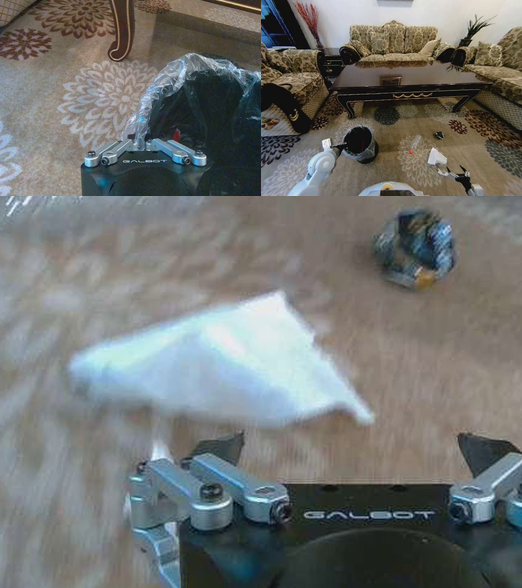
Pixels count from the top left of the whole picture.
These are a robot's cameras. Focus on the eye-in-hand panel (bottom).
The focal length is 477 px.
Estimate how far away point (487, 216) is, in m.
0.749
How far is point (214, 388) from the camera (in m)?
0.299
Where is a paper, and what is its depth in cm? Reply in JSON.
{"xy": [214, 361], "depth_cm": 29.6}
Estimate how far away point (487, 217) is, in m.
0.745
